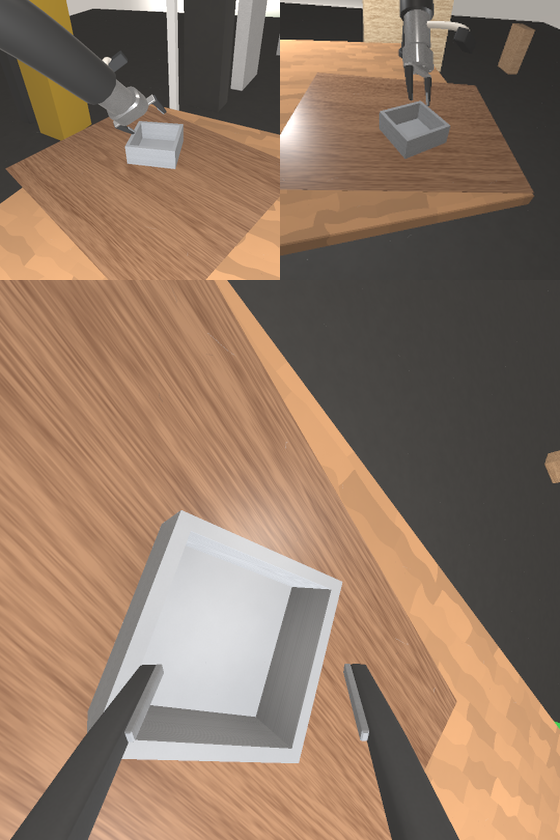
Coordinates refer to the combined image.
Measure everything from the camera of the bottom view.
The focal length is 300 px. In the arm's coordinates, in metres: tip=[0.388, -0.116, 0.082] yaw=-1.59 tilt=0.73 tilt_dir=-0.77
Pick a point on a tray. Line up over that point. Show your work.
Tray: at (222, 647)
Spot straight below the gripper: (198, 635)
Gap right in the picture ≈ 0.016 m
Gap up in the picture ≈ -0.011 m
Picture right, in the arm's axes = (cos(yaw), sin(yaw)) = (cos(-1.59), sin(-1.59)) = (-0.019, -1.000)
Picture up, in the arm's axes = (-sin(yaw), cos(yaw)) = (1.000, -0.019)
Move = gap right × picture right + gap up × picture up = 0.016 × (-0.019, -1.000) + (-0.011) × (1.000, -0.019) = (-0.011, -0.016) m
Target = tip + move = (0.388, -0.116) + (-0.011, -0.016) = (0.377, -0.132) m
Length of the move = √((-0.011)² + (-0.016)²) = 0.019 m
Lined up to begin with (within 0.02 m)? 0.019 < 0.02, so yes
